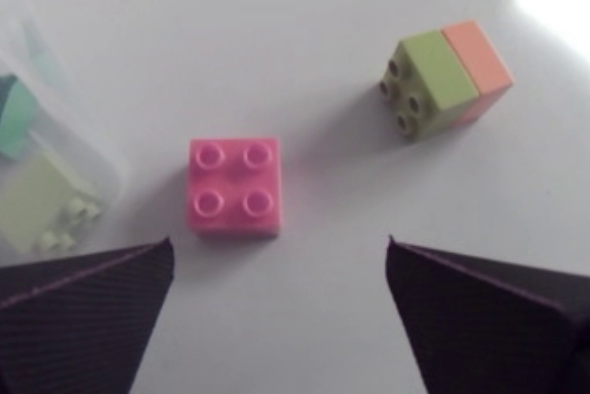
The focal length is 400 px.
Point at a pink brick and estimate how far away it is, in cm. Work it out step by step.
Position in the image: (234, 165)
Opposite edges: (234, 140), (234, 234)
Span in pixels = 234 - 140 = 94 px
Real span ≈ 3.1 cm
Distance from the camera = focal length × real span / span in pixels = 400 × 3.1 / 94 = 13.2 cm
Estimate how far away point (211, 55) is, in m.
0.171
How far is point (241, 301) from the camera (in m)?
0.137
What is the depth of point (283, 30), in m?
0.176
